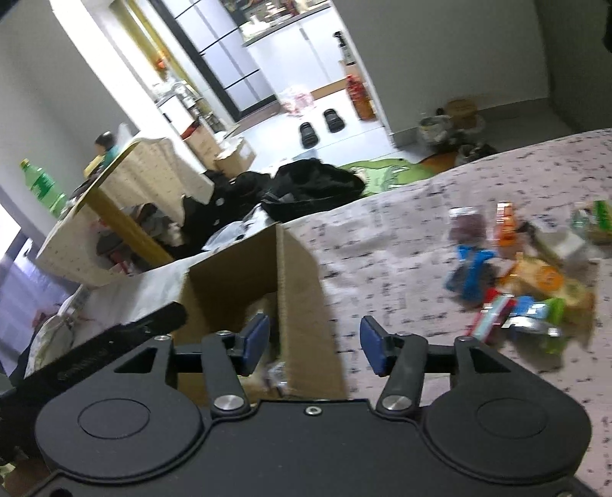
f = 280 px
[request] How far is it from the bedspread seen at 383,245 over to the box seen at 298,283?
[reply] 13.1 cm
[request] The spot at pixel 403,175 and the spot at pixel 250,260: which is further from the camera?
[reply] The spot at pixel 403,175
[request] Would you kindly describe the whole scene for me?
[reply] A black gripper with blue fingertips is held over a surface covered by a pale patterned cloth, with a brown cardboard box on the left and a pile of colourful small packets on the right. Behind it are some black fabric items, a green bottle and a cloth-draped piece of furniture. Further back, a doorway leads to a tiled floor with a pair of dark slippers and some white cabinets.
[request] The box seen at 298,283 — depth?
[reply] 27.3 cm
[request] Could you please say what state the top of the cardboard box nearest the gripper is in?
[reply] It is open.
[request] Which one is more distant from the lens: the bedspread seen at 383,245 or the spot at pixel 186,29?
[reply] The spot at pixel 186,29
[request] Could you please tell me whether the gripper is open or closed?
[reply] The gripper is open, with its two blue-tipped fingers spread apart.
